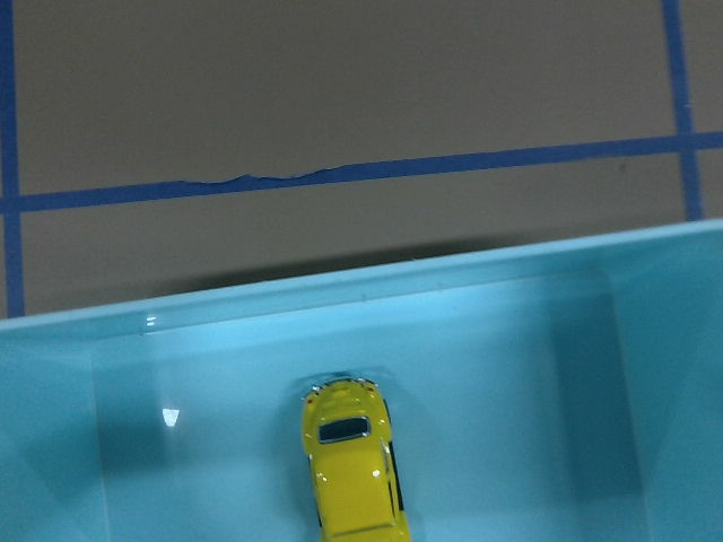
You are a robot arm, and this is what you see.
- the surface at (93,410) distance to camera: 29.5 cm
- depth reading for the surface at (541,168): 30.9 cm
- camera range to the surface at (44,297): 30.4 cm
- range the surface at (131,365) to the surface at (366,258): 14.8 cm
- the surface at (354,101) distance to camera: 31.2 cm
